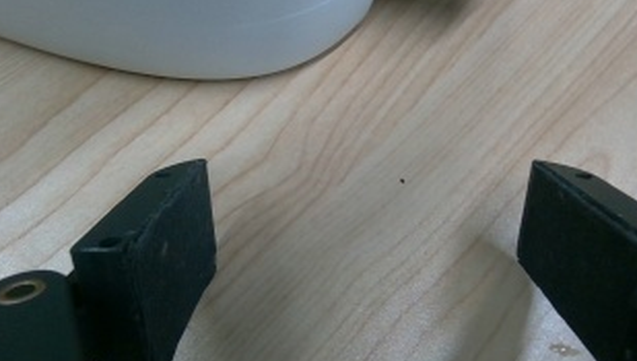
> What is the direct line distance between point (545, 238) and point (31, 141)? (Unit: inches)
Approximately 4.9 inches.
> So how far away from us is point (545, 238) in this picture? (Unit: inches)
Approximately 3.3 inches.
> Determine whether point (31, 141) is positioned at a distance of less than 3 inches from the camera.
Nope.
